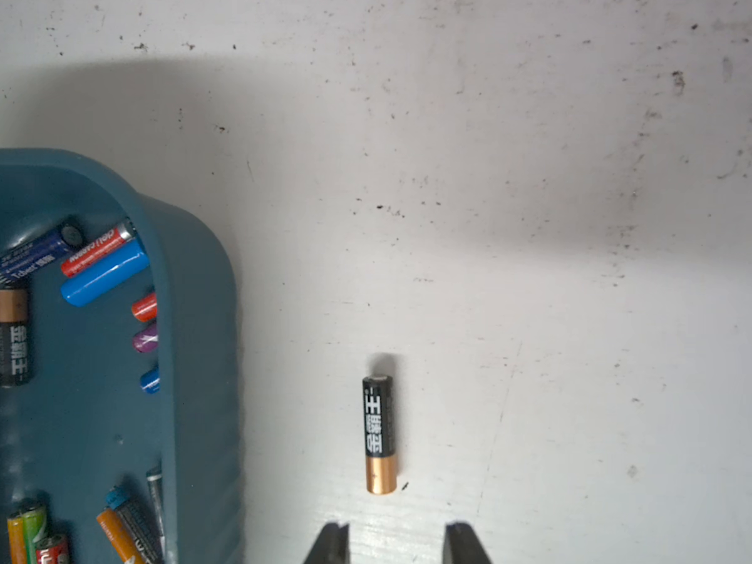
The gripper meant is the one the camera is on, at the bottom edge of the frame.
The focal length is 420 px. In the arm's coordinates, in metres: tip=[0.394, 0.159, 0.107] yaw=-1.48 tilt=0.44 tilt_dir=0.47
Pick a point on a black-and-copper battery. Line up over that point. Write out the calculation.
Black-and-copper battery: at (379, 385)
Where the gripper would land: (425, 414)
Error right in the picture: about -0.020 m
Error up in the picture: about 0.015 m
Picture right, in the arm's axes = (cos(yaw), sin(yaw)) = (cos(-1.48), sin(-1.48)) = (0.091, -0.996)
Picture up, in the arm's axes = (-sin(yaw), cos(yaw)) = (0.996, 0.091)
Move = error right * picture right + error up * picture up = -0.020 * (0.091, -0.996) + 0.015 * (0.996, 0.091) = (0.013, 0.021) m
Target = tip + move = (0.394, 0.159) + (0.013, 0.021) = (0.407, 0.180) m
Distance to move = sqrt(0.013^2 + 0.021^2) = 0.025 m
Lined up before moving (within 0.02 m)? 0.025 >= 0.02, so no
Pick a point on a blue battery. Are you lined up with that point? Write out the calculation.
Blue battery: at (36, 253)
Where the gripper would land: (425, 414)
Error right in the picture: about -0.192 m
Error up in the picture: about 0.068 m
Picture right, in the arm's axes = (cos(yaw), sin(yaw)) = (cos(-1.48), sin(-1.48)) = (0.091, -0.996)
Picture up, in the arm's axes = (-sin(yaw), cos(yaw)) = (0.996, 0.091)
Move = error right * picture right + error up * picture up = -0.192 * (0.091, -0.996) + 0.068 * (0.996, 0.091) = (0.050, 0.197) m
Target = tip + move = (0.394, 0.159) + (0.050, 0.197) = (0.444, 0.356) m
Distance to move = sqrt(0.050^2 + 0.197^2) = 0.203 m
Lined up (within 0.02 m)? 0.203 >= 0.02, so no
